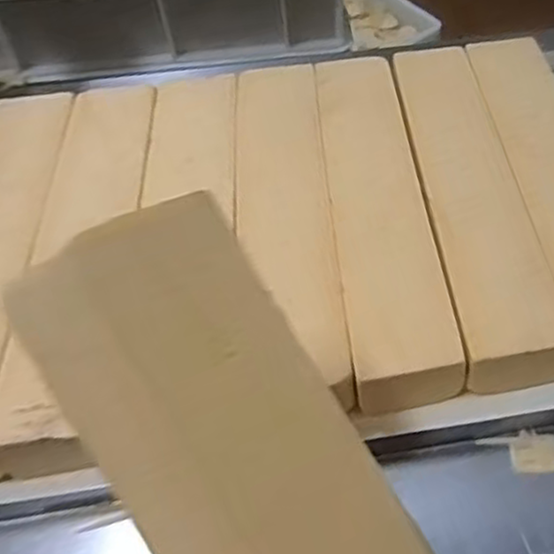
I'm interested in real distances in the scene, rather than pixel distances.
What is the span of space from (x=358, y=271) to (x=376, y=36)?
1395 mm

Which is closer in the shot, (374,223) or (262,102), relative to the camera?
(374,223)

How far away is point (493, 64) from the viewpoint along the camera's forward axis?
655mm

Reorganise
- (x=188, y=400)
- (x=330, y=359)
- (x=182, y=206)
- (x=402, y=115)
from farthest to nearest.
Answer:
(x=402, y=115) → (x=330, y=359) → (x=182, y=206) → (x=188, y=400)

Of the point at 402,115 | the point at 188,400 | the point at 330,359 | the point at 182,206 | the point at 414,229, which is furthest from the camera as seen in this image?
the point at 402,115

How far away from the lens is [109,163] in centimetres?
64.9

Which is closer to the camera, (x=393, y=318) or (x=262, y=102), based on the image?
(x=393, y=318)

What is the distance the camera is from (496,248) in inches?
20.75

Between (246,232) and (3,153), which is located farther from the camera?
(3,153)

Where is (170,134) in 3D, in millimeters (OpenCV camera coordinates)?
(-94, -132, 660)

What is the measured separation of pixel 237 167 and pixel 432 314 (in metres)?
0.224

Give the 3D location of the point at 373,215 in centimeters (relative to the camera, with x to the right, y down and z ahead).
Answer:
(7.8, -5.1, 56.8)

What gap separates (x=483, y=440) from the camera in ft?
1.598

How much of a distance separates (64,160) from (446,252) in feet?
1.149

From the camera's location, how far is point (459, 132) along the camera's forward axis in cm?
60.9

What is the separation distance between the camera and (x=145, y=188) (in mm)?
621

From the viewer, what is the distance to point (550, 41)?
35.65 inches

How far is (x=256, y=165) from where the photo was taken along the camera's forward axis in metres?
0.620

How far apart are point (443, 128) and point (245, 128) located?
0.182 meters

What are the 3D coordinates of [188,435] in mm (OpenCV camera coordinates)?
(-29, 55, 277)

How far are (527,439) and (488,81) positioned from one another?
34.1 centimetres

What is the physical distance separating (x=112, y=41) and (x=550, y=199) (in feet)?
1.975

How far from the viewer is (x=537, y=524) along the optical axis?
1.479 feet
